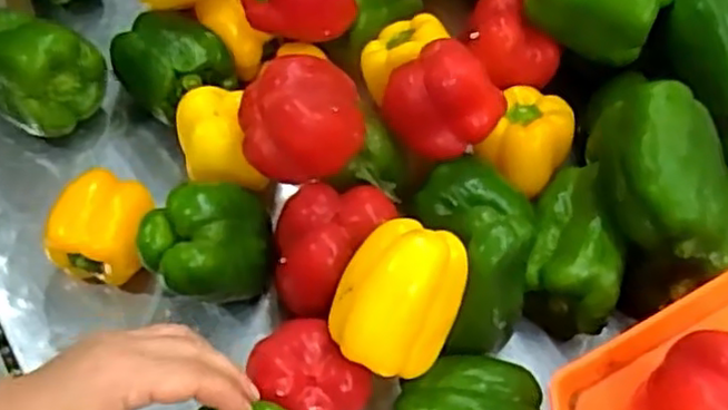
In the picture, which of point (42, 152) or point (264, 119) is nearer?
point (264, 119)

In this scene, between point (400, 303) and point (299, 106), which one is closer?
point (400, 303)

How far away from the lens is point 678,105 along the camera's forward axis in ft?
1.73

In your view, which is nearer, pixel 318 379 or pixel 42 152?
pixel 318 379

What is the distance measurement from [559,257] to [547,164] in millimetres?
91

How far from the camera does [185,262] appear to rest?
1.702ft

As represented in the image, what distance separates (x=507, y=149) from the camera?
2.039 ft

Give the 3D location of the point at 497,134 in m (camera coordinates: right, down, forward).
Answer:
(0.108, -0.057, 0.625)

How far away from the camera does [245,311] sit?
60.4cm

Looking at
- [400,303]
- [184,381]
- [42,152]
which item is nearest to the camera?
[184,381]

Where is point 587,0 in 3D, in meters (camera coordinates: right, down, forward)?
(0.164, -0.150, 0.567)

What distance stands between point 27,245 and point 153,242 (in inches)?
5.44

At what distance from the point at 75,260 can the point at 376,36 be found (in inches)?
12.15

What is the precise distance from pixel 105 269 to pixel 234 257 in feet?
0.33

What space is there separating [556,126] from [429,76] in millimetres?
124

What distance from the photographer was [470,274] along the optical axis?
0.51 meters

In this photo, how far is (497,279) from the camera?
0.51 meters

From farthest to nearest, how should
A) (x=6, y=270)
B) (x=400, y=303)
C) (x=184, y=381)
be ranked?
(x=6, y=270)
(x=400, y=303)
(x=184, y=381)

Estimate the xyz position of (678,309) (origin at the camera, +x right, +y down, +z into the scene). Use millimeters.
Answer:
(194, 64, 477)

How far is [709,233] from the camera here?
52.9 cm

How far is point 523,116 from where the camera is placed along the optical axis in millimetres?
625

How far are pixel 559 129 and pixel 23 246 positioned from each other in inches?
16.98

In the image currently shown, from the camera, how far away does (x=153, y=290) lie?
0.61 m
